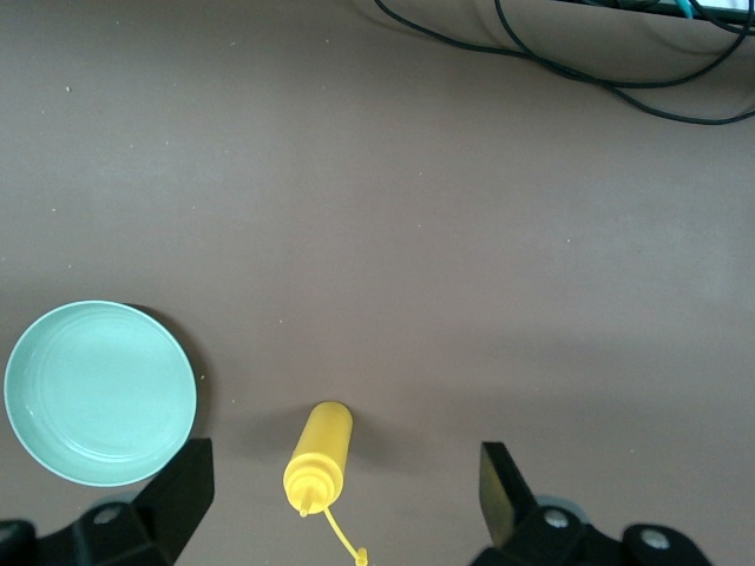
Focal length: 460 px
Input: What is the distance that the fingertips are from the yellow squeeze bottle? Reply in plain English.
Output: Distance from the claw tips to the yellow squeeze bottle is estimated at 20.8 cm.
